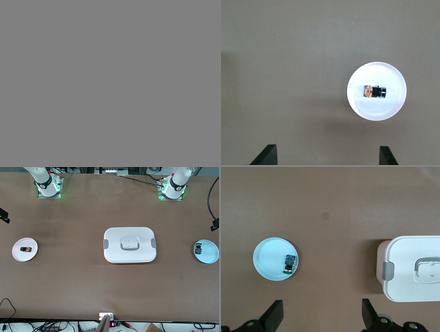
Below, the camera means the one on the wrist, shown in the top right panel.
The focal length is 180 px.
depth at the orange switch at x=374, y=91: 524 mm
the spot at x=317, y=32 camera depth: 560 mm
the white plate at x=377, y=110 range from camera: 557 mm
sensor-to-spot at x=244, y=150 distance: 619 mm
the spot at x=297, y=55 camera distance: 573 mm
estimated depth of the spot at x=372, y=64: 538 mm
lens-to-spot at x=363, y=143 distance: 575 mm
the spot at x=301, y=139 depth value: 594 mm
